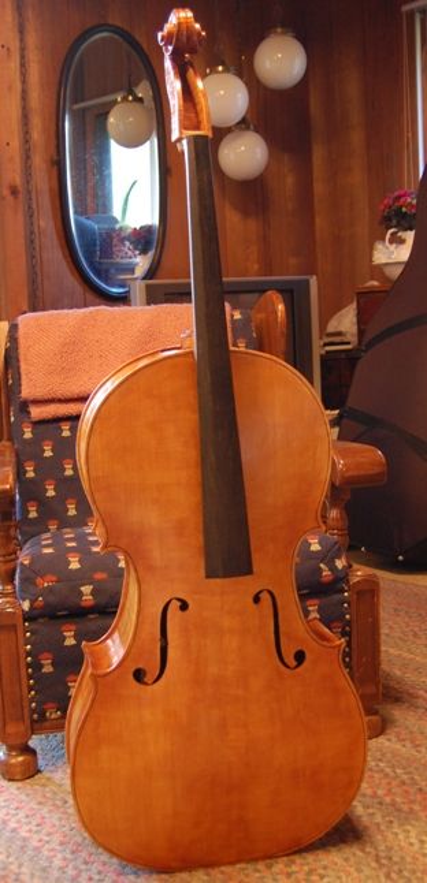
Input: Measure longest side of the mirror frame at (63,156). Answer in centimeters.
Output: About 75.4 cm.
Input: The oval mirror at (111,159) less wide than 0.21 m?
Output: nope
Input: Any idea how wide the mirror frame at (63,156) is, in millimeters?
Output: Close to 286 mm.
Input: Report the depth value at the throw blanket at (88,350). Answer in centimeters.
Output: About 252.2 cm.
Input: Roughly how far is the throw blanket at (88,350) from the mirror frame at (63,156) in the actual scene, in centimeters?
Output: It comes to 152.8 cm.
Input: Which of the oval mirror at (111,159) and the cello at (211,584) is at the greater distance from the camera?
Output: The oval mirror, it's more distant.
